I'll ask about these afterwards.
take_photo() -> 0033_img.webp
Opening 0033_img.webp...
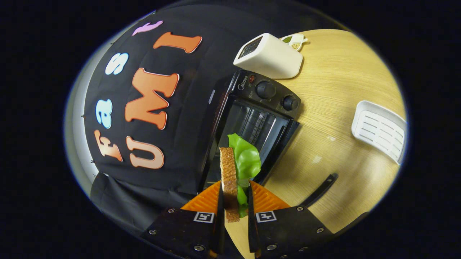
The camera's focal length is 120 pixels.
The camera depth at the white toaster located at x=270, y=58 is 22.1 cm.
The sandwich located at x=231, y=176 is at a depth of 11.9 cm.
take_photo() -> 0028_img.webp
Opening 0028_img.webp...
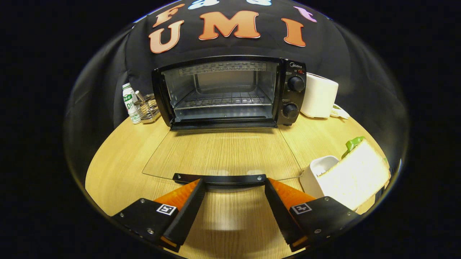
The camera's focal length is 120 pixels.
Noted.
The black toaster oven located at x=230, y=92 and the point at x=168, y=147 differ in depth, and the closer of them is the point at x=168, y=147.
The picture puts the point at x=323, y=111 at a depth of 31.1 cm.
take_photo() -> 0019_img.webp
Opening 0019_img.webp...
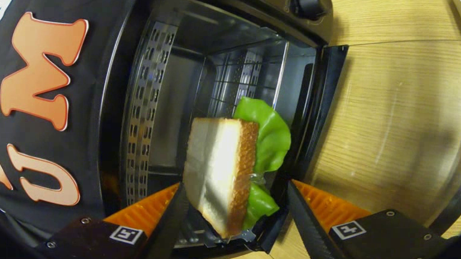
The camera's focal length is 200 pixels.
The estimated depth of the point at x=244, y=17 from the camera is 12.5 cm.
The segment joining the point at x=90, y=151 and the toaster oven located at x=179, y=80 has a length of 42.9 cm.
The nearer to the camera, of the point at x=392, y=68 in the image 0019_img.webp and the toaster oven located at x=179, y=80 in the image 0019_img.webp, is the point at x=392, y=68 in the image 0019_img.webp.
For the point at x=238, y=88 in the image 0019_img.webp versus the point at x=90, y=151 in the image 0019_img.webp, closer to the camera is the point at x=238, y=88 in the image 0019_img.webp.
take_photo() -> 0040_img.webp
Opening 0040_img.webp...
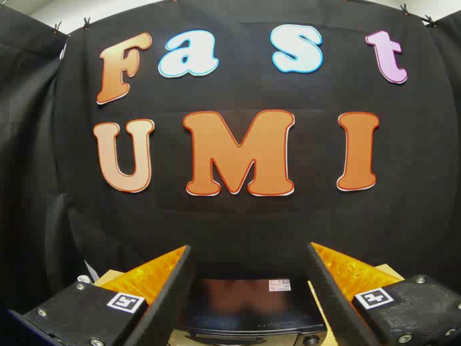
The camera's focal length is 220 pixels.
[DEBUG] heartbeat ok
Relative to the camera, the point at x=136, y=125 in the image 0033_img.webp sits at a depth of 54.4 cm.
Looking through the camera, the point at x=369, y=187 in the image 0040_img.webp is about 65.3 cm away.
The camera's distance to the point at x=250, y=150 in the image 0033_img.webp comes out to 13.4 cm.
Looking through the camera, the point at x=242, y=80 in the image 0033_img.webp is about 18.1 cm away.
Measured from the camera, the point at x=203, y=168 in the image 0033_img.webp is 24.3 cm away.
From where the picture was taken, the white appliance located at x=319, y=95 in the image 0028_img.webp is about 27.3 cm away.
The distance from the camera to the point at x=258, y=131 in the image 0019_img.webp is 13.1 cm.
